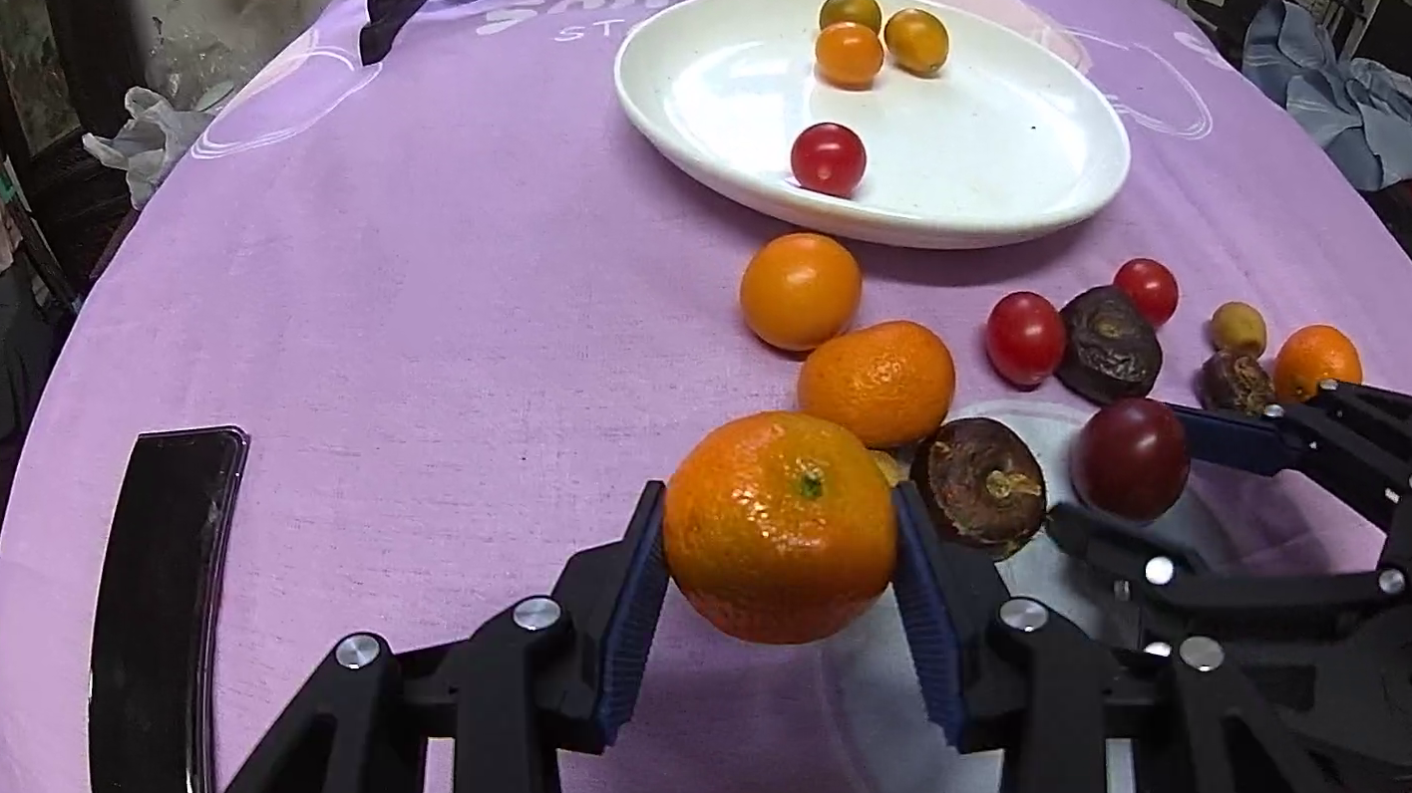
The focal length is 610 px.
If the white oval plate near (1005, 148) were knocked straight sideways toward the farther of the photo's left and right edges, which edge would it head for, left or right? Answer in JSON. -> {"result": "left"}
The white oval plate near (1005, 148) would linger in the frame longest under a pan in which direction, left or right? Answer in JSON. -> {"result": "right"}
